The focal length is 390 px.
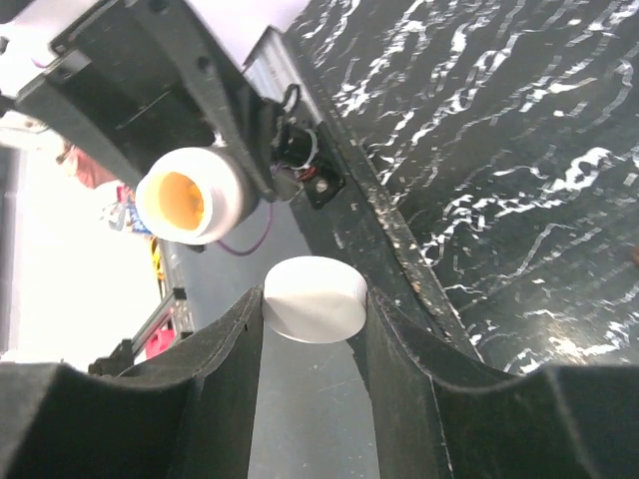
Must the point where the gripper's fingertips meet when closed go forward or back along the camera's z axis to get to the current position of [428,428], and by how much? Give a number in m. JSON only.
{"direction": "back", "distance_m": 0.091}

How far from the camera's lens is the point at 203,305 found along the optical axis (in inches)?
32.34

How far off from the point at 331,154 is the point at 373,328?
0.514 meters

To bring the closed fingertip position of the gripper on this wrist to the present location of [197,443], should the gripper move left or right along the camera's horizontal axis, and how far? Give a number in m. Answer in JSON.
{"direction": "left", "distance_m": 0.018}

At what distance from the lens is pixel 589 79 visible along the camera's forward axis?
36.1 cm

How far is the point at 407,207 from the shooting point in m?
0.488

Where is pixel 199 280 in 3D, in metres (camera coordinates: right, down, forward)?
(-0.261, 0.081, 0.844)

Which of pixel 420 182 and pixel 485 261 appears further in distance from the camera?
pixel 420 182

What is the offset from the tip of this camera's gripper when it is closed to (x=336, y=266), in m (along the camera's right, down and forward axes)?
(0.007, -0.012, -0.015)

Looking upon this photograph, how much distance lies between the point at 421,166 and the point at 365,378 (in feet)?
0.906

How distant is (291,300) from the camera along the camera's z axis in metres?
0.134

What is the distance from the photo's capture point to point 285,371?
611 mm

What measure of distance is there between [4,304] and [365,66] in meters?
2.286

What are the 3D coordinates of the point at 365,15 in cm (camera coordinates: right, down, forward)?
(6.9, -34.1, 58.1)

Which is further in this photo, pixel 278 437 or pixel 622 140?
pixel 278 437

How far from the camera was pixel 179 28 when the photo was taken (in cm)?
19.5

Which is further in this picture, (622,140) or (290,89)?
(290,89)

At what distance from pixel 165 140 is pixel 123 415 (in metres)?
0.245

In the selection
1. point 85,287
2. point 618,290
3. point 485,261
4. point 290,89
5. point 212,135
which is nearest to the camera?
point 212,135

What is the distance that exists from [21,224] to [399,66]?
2.595m

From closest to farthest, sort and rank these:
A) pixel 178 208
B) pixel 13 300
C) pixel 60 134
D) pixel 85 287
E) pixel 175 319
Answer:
pixel 178 208
pixel 60 134
pixel 175 319
pixel 13 300
pixel 85 287

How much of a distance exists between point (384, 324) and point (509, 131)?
38.2 centimetres

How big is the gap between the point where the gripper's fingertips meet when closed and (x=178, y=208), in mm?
87

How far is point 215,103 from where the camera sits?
211 millimetres

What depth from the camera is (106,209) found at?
2.719 ft

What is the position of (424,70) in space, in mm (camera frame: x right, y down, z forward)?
(133, -220, 494)

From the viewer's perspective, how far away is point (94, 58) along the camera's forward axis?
20.6 cm
